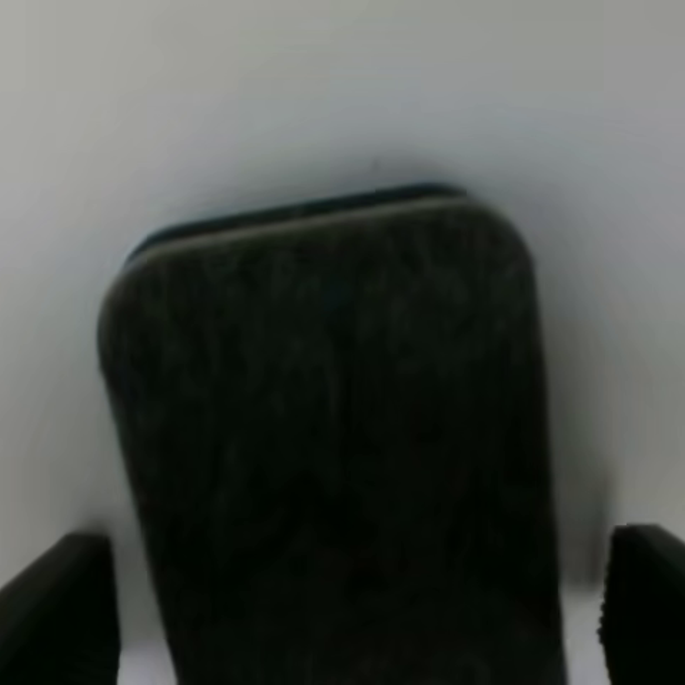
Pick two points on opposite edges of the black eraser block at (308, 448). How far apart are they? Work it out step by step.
True size ≈ 5.3 cm
Edges: (125, 461), (549, 432)
Size in the image = sqrt((549 - 125)^2 + (461 - 432)^2) = 425 px
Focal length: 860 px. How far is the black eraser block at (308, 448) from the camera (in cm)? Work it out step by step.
Distance = focal length * true size / size in the image = 860 * 5.3 / 425 = 10.7 cm
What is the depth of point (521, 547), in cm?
11.1
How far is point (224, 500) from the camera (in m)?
0.105
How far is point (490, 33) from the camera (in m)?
0.108
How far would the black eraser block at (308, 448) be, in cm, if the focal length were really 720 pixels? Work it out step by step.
Distance = focal length * true size / size in the image = 720 * 5.3 / 425 = 9.0 cm
